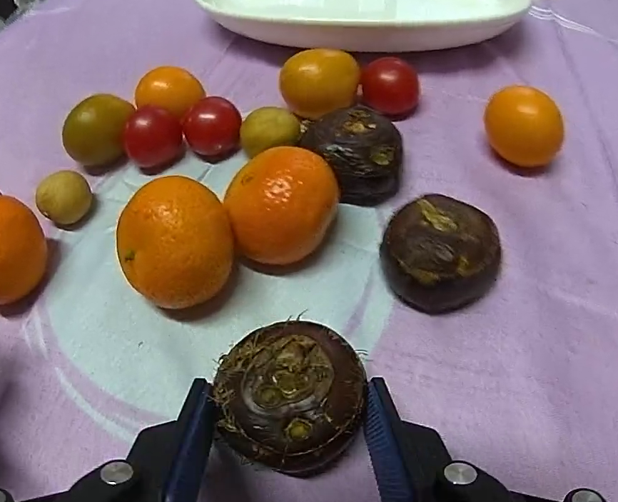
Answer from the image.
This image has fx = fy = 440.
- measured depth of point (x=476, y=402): 0.12 meters
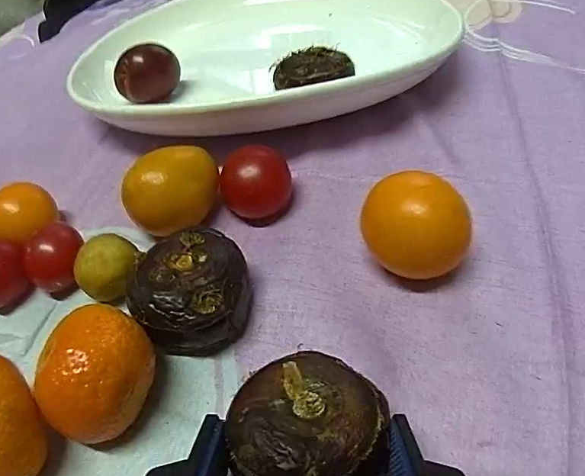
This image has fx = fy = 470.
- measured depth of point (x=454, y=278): 0.16 meters
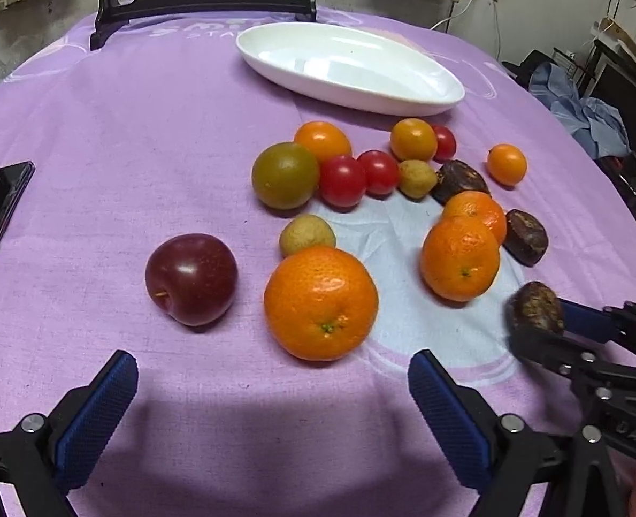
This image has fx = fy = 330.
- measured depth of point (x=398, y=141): 0.23 meters
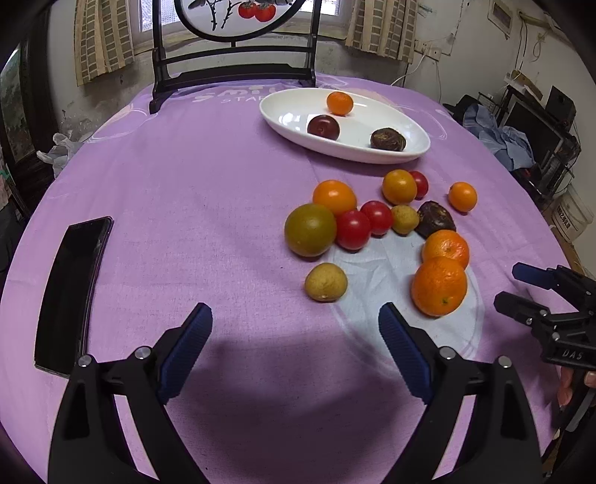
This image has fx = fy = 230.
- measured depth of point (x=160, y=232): 0.17 meters
